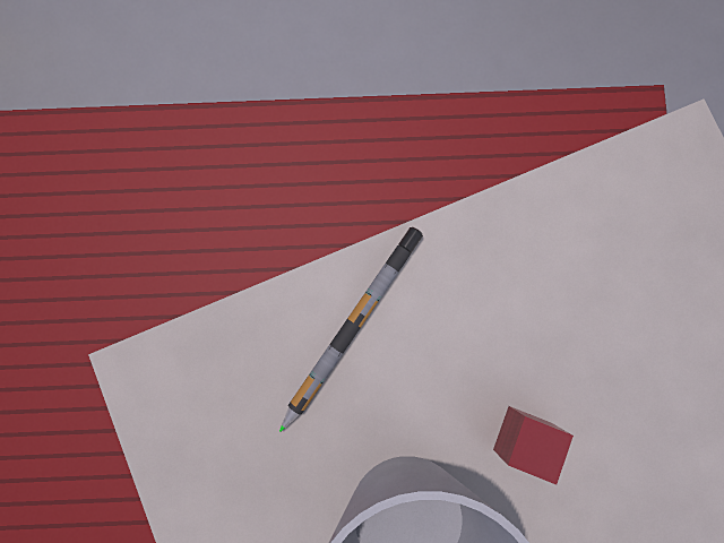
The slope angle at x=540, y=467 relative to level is 0°.
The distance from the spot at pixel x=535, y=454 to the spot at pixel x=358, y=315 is 0.11 m.
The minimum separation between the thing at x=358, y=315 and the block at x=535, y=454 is 0.09 m.
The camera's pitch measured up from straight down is 5°.
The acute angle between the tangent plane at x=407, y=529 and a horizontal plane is 0°.
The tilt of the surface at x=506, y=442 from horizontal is 90°.
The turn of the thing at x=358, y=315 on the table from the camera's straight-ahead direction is 36°.
